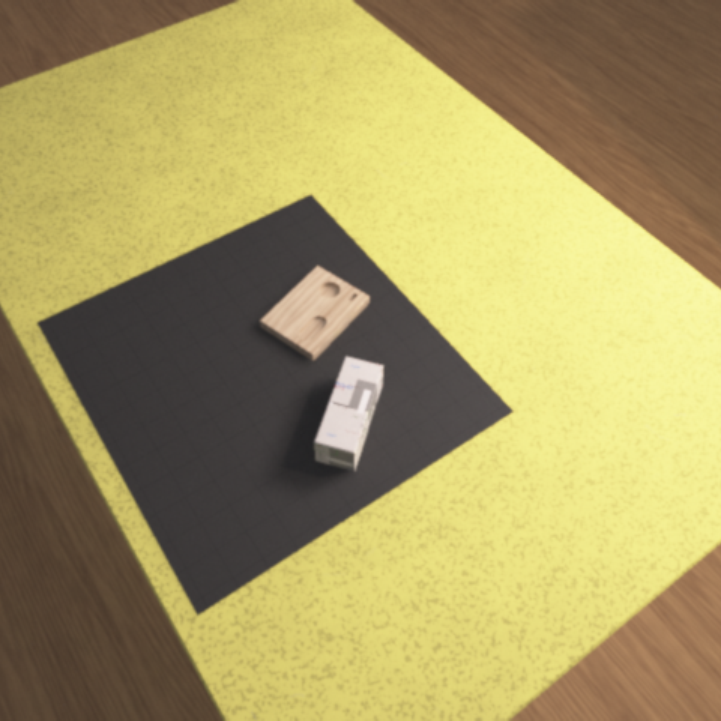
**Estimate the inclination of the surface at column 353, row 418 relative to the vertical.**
90 deg

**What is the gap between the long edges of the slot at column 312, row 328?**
0.6 inches

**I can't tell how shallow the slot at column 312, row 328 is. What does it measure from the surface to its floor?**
0.2 inches

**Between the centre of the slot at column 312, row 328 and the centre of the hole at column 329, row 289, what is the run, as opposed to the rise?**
1.8 inches

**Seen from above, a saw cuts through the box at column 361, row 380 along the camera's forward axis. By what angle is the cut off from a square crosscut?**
74 deg

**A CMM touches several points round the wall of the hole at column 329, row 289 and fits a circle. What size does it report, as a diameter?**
0.8 inches

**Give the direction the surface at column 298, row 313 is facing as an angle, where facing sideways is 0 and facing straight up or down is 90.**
90 deg

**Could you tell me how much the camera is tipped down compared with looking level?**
56 deg

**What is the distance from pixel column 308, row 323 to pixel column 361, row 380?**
3.7 inches

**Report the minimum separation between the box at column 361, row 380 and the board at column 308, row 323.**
1.3 inches

